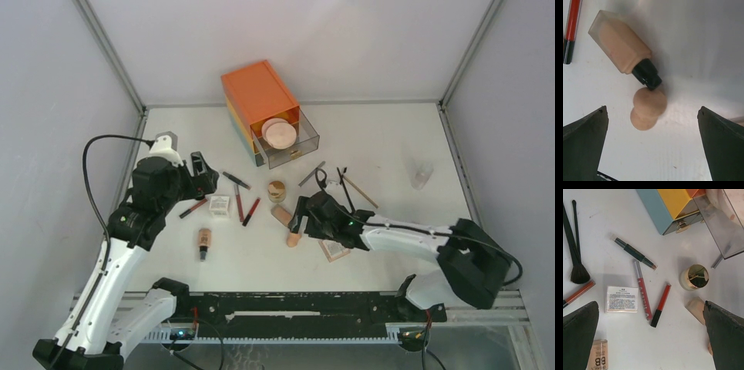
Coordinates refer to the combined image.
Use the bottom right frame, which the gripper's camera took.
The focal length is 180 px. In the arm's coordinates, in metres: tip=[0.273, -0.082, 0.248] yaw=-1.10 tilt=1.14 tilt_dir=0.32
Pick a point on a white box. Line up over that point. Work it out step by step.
White box: at (622, 299)
Going straight down, the gripper lands at: (616, 317)
Offset right in the image ≈ 0.002 m
Offset up in the image ≈ 0.030 m
Image right, in the arm's axes = (cos(yaw), sin(yaw)) = (cos(-1.10), sin(-1.10)) = (0.454, -0.891)
Image up, in the arm's axes = (-sin(yaw), cos(yaw)) = (0.891, 0.454)
Move = offset right · image right + offset up · image up = 0.002 · (0.454, -0.891) + 0.030 · (0.891, 0.454) = (0.028, 0.012) m
Goal = tip + move = (0.273, -0.082) + (0.028, 0.012) = (0.301, -0.070) m
Distance to move = √(0.028² + 0.012²) = 0.030 m
Lined up to begin with (within 0.02 m)? 0.030 ≥ 0.02, so no
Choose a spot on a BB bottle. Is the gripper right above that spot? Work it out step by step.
BB bottle: at (597, 359)
Going straight down, the gripper lands at: (616, 317)
Offset right in the image ≈ -0.034 m
Offset up in the image ≈ -0.076 m
Image right, in the arm's axes = (cos(yaw), sin(yaw)) = (cos(-1.10), sin(-1.10)) = (0.454, -0.891)
Image up, in the arm's axes = (-sin(yaw), cos(yaw)) = (0.891, 0.454)
Move = offset right · image right + offset up · image up = -0.034 · (0.454, -0.891) + (-0.076) · (0.891, 0.454) = (-0.083, -0.004) m
Goal = tip + move = (0.273, -0.082) + (-0.083, -0.004) = (0.190, -0.086) m
Distance to move = √((-0.083)² + (-0.004)²) = 0.083 m
Lined up (within 0.02 m)? 0.083 ≥ 0.02, so no
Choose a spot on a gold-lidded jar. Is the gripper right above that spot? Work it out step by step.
Gold-lidded jar: at (694, 277)
Going straight down, the gripper lands at: (616, 317)
Offset right in the image ≈ 0.163 m
Offset up in the image ≈ 0.090 m
Image right, in the arm's axes = (cos(yaw), sin(yaw)) = (cos(-1.10), sin(-1.10)) = (0.454, -0.891)
Image up, in the arm's axes = (-sin(yaw), cos(yaw)) = (0.891, 0.454)
Move = offset right · image right + offset up · image up = 0.163 · (0.454, -0.891) + 0.090 · (0.891, 0.454) = (0.154, -0.104) m
Goal = tip + move = (0.273, -0.082) + (0.154, -0.104) = (0.427, -0.186) m
Distance to move = √(0.154² + (-0.104)²) = 0.186 m
Lined up (within 0.02 m)? 0.186 ≥ 0.02, so no
